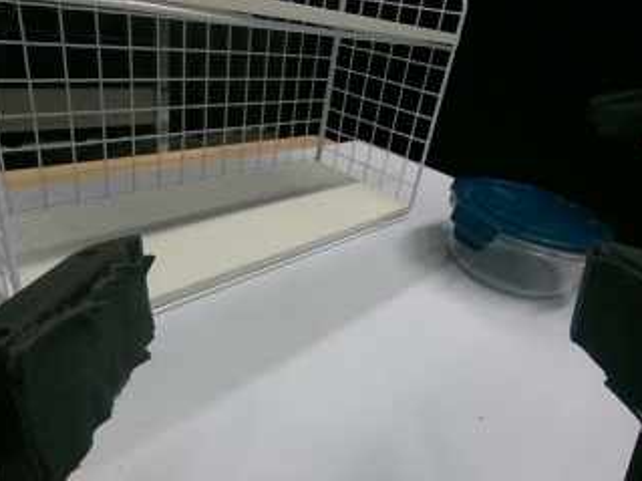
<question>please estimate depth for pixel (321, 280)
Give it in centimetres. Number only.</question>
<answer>37.0</answer>
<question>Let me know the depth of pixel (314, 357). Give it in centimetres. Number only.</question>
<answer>28.9</answer>
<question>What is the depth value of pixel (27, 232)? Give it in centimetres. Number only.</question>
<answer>33.0</answer>
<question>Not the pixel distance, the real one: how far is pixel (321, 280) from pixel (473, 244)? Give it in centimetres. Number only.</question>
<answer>14.9</answer>
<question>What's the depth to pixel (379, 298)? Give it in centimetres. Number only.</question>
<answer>36.1</answer>
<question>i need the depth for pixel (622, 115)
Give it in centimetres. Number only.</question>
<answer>35.9</answer>
